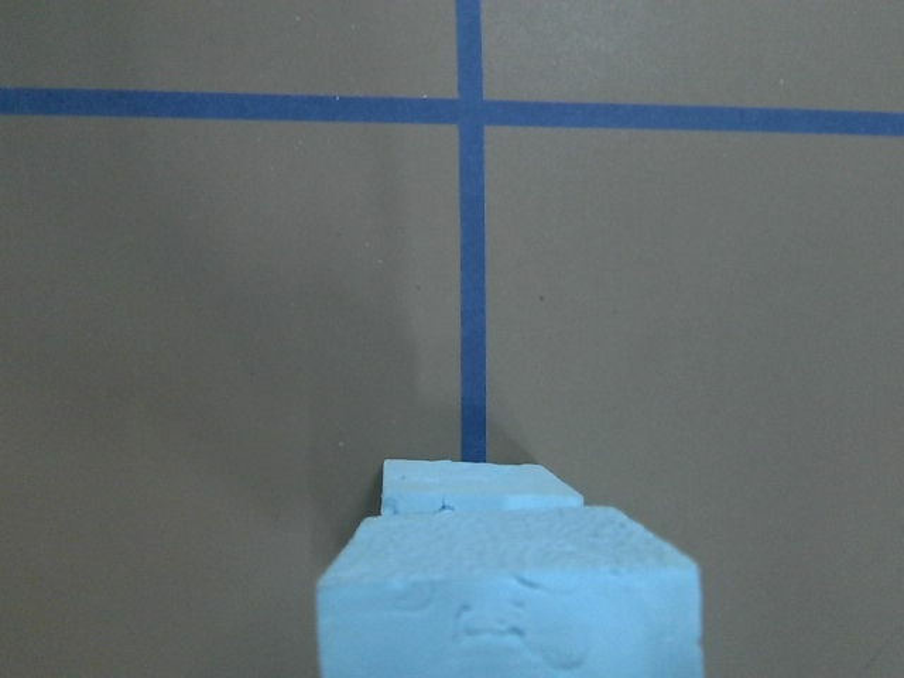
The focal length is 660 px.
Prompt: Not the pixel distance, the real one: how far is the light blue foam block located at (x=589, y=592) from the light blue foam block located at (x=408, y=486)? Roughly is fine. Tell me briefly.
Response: 11 centimeters

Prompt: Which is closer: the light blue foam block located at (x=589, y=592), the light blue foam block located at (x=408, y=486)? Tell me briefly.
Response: That would be the light blue foam block located at (x=589, y=592).

